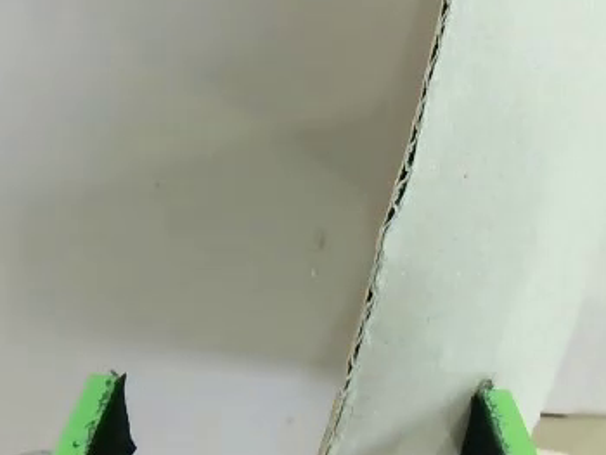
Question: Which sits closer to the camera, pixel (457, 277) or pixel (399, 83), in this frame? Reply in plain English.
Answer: pixel (457, 277)

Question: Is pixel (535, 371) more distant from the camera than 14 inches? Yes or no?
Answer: No.

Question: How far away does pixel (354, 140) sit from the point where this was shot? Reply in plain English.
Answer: 10.5 inches or so.

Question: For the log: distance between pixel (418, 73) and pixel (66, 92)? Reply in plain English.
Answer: About 5.8 inches apart.

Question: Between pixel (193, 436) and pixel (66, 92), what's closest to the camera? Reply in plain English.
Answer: Pretty sure it's pixel (66, 92).

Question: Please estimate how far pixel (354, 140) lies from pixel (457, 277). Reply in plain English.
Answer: Approximately 6.0 inches.

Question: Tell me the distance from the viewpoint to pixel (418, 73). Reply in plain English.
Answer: Estimated at 10.5 inches.

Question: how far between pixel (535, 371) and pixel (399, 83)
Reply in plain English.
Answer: About 5.9 inches.

